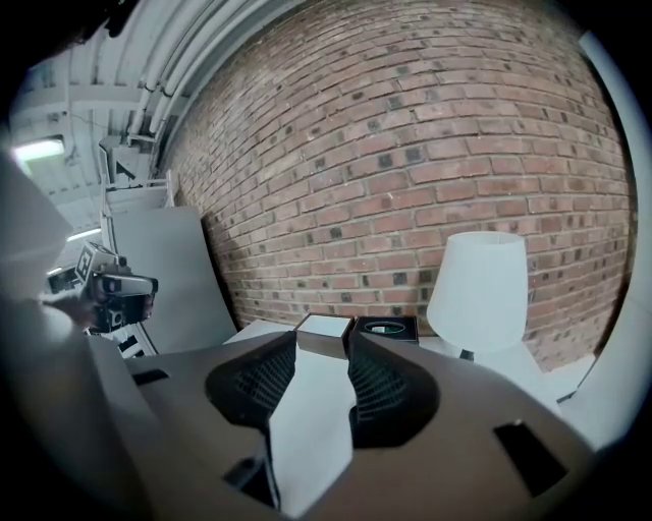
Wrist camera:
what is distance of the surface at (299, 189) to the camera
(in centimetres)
52.6

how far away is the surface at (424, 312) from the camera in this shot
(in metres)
0.446

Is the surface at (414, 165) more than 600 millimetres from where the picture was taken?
nope

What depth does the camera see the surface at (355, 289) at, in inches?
21.1

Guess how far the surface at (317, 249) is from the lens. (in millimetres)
559

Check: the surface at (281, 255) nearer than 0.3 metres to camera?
nope

